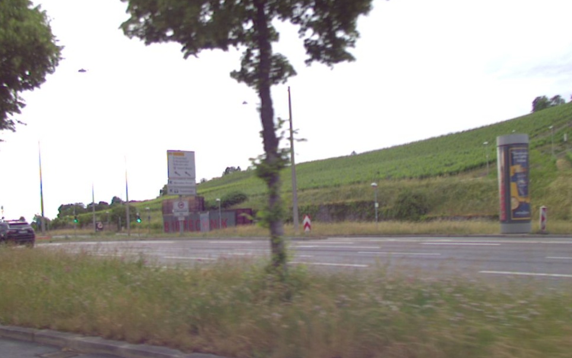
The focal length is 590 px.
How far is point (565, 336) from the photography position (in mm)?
5714

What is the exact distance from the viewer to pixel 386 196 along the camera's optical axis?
65981 millimetres

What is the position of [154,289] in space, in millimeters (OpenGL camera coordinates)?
(-2239, -1828, -9827)

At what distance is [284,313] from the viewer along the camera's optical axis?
271 inches

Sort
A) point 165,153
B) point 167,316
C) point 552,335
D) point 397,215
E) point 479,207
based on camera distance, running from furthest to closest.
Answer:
point 397,215, point 479,207, point 165,153, point 167,316, point 552,335

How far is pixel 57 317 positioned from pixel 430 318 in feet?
19.1

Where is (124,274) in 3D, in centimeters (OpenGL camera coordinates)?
(-331, -190, -1189)

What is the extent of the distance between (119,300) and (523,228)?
83.4ft

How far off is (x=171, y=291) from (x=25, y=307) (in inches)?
115

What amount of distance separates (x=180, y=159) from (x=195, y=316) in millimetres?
31234

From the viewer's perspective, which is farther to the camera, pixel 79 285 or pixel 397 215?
pixel 397 215

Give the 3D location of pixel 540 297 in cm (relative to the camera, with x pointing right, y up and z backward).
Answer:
(280, -128, -664)

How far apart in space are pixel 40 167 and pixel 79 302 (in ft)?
217

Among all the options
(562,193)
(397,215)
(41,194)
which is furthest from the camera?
(41,194)

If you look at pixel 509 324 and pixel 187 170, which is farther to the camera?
pixel 187 170

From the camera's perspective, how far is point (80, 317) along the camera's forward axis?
27.2ft

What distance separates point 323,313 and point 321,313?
2.94 feet

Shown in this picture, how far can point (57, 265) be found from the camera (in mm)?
12224

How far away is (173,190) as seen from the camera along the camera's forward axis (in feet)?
124

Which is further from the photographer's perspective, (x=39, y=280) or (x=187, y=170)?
(x=187, y=170)

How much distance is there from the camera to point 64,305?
9260 mm

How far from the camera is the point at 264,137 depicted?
28.4ft

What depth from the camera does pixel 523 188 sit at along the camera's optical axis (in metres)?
30.0
